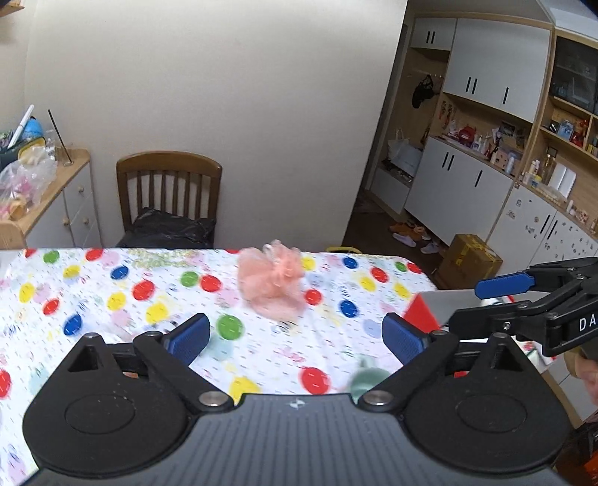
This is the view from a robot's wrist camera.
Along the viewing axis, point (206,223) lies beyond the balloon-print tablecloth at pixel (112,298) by 69.0 cm.
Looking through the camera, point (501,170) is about 166.5 cm away.
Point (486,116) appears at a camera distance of 192.4 cm.
